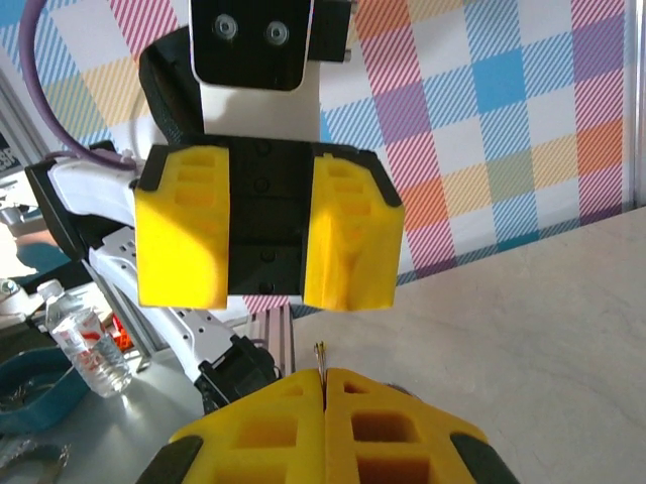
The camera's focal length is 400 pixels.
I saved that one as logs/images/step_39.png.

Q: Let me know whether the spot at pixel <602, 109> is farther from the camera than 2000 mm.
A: Nope
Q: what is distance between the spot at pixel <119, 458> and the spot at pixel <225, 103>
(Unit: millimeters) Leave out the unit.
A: 603
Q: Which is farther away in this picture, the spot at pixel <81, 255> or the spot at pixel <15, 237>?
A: spot at pixel <15, 237>
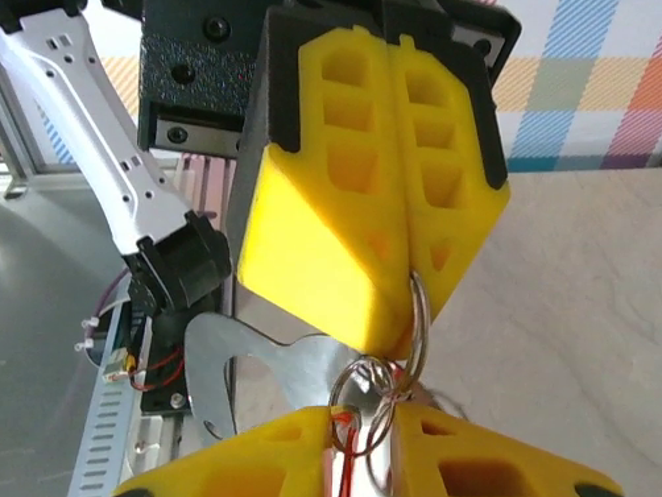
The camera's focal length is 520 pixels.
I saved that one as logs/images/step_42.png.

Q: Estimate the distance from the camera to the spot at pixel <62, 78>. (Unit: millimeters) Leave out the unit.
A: 401
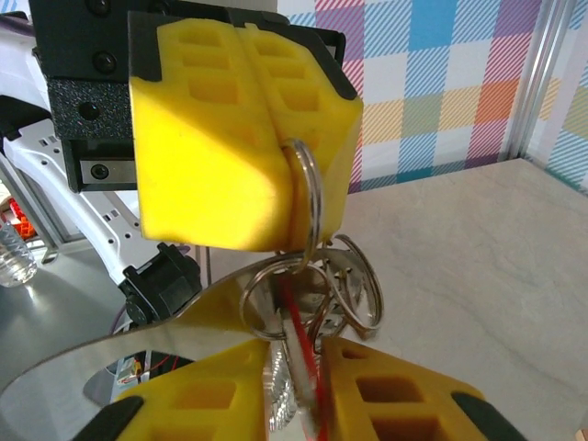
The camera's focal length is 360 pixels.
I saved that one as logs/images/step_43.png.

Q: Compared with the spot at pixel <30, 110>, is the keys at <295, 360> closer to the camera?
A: Yep
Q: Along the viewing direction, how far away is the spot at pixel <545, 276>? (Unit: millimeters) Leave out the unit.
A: 534
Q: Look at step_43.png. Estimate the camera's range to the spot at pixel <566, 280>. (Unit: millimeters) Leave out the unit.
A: 523
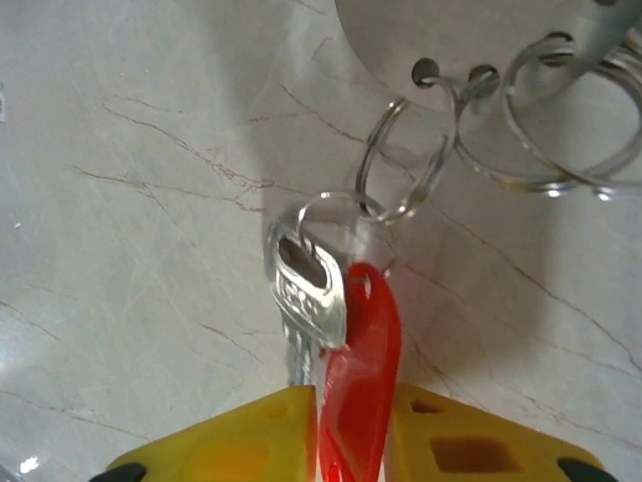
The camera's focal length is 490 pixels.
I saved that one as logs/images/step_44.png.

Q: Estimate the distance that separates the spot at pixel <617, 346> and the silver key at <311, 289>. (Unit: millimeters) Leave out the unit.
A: 49
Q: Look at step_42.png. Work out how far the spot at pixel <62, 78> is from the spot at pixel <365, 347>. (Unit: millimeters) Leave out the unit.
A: 403
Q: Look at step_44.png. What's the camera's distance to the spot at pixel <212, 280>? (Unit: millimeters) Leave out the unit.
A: 112
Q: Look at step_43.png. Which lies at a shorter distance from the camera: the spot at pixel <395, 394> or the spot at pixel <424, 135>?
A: spot at pixel <395, 394>
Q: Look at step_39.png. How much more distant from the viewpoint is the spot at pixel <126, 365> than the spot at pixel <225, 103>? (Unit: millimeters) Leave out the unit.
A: 565
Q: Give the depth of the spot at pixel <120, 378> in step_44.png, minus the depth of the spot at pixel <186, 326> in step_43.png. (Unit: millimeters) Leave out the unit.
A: 56
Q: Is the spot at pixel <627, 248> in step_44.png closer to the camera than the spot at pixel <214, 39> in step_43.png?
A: Yep
